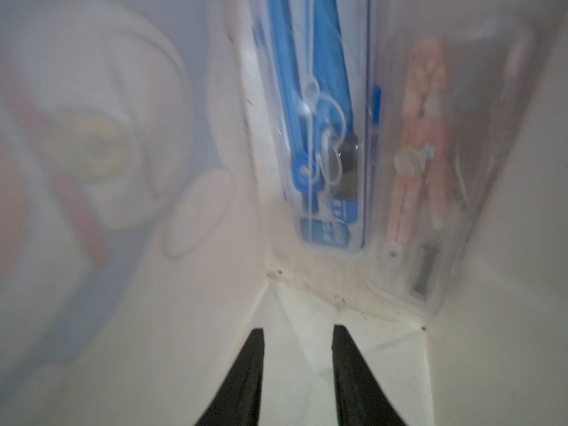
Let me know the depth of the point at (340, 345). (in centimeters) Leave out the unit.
8.5
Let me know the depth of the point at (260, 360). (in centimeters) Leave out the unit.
8.9
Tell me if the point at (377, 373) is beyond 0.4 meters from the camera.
no
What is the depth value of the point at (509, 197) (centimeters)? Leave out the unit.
10.7
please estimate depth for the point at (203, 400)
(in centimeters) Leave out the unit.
21.9
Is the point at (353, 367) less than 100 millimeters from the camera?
yes
